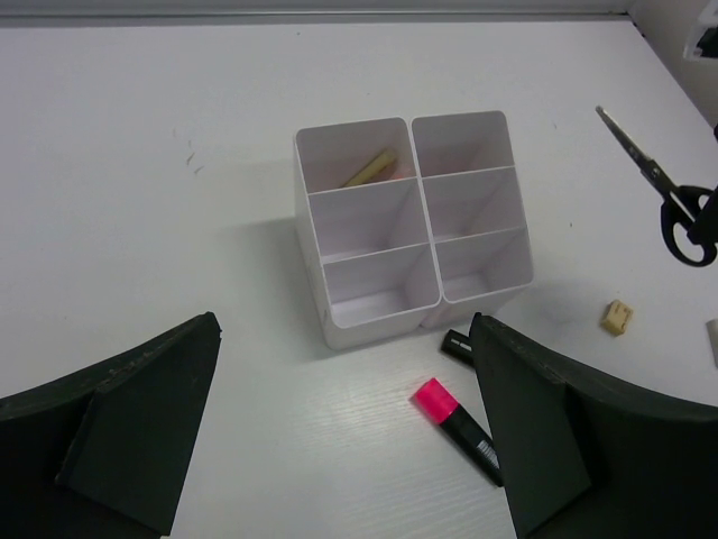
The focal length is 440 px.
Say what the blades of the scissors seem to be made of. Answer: Metal
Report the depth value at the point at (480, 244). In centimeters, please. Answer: 39.6
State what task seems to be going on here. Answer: The gripper seems to be sorting stationery into the organizer's compartments.
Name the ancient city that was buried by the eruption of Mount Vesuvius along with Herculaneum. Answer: Pompeii was buried along with Herculaneum when Vesuvius erupted in 79 AD.
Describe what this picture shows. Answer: A gripper's two dark fingers hover over a white table holding a white compartmented organizer, a black marker with a pink cap, another black object, a small tan block and a pair of black-handled scissors.
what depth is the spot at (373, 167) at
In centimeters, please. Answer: 39.6
